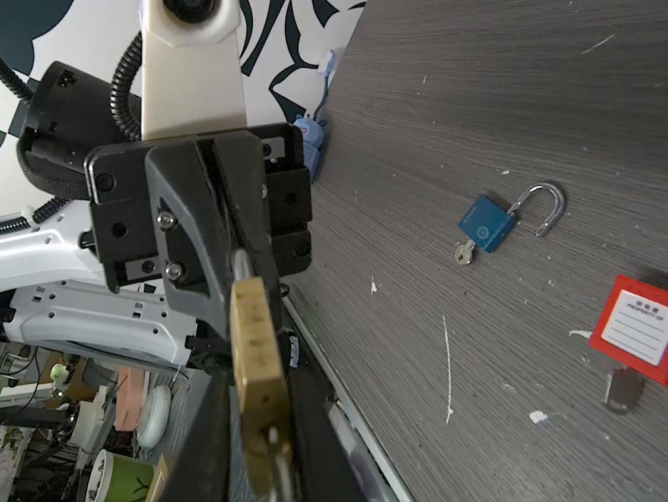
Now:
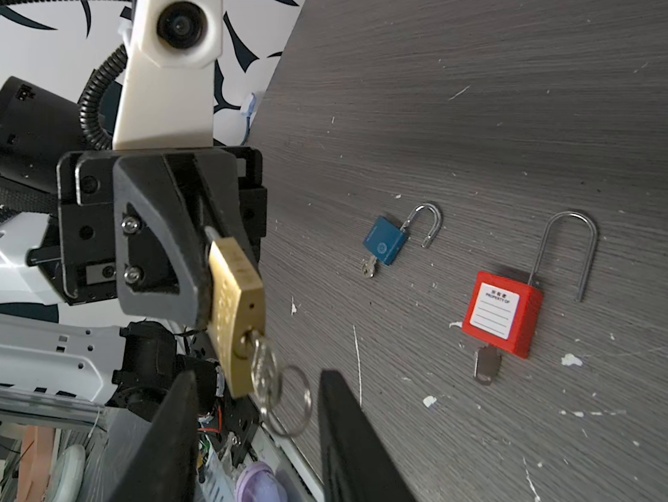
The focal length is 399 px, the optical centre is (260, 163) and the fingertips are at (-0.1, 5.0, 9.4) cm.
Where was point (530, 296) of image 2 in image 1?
out of view
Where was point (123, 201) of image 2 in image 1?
[156, 194]
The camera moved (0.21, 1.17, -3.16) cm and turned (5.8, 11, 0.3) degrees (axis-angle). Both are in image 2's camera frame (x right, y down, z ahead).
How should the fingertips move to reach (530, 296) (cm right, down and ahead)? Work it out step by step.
Match in image 1: out of view, so can't triangulate
Estimated depth: about 27.4 cm
Right of the camera: about 18.7 cm
Down from the camera: about 8.6 cm
Offset = (right, down, depth) - fingertips = (18.7, 8.6, 27.4) - (-0.1, 5.0, 9.4) = (18.8, 3.6, 18.0) cm
Would closing now pinch that exact spot? no
